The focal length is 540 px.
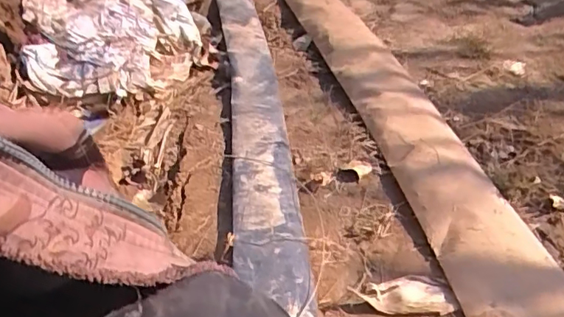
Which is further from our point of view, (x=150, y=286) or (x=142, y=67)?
(x=142, y=67)

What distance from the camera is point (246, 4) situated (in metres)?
1.550

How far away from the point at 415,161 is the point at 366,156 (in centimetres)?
9.5

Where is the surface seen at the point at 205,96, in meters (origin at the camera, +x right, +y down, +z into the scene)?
(-0.176, -0.141, 1.243)

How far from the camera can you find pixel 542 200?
0.933 metres

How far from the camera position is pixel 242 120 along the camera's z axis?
1.123m

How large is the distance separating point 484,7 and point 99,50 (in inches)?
41.83

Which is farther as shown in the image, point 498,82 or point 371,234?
point 498,82

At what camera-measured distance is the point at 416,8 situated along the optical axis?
59.29 inches

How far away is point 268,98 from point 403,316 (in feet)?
1.929

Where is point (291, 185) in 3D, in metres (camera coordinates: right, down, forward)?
(0.017, 0.048, 0.966)

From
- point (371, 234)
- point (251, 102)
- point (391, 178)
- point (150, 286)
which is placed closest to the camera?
point (150, 286)

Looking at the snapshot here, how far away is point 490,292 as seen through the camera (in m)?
0.779

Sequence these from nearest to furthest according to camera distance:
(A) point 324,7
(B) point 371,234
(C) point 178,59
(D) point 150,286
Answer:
(D) point 150,286, (B) point 371,234, (C) point 178,59, (A) point 324,7

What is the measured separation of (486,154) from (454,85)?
0.244m

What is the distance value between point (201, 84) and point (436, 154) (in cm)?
58.9

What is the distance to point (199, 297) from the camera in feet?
0.917

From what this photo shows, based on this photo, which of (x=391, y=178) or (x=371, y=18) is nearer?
(x=391, y=178)

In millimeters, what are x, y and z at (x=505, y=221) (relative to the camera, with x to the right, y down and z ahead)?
(358, 101, 873)

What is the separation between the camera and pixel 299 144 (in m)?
1.091

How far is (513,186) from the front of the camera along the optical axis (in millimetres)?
940

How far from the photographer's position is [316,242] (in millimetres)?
871

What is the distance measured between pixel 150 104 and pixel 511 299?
0.830 metres
